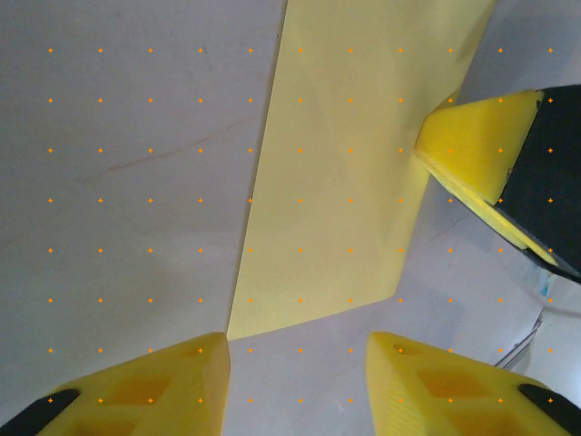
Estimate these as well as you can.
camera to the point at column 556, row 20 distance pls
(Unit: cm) 19.3 cm
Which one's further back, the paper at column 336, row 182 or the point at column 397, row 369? the paper at column 336, row 182
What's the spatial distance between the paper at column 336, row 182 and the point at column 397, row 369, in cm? 7.0 cm
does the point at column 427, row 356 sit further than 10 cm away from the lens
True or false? false
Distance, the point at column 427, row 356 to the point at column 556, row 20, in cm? 21.5 cm
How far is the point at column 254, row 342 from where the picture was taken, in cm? 13.0 cm
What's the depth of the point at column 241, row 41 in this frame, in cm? 8.4 cm
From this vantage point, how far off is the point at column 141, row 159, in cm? 7.9 cm
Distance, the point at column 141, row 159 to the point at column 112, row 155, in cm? 0.6 cm
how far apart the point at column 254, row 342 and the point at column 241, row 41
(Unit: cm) 9.8 cm
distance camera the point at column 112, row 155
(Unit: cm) 7.5 cm
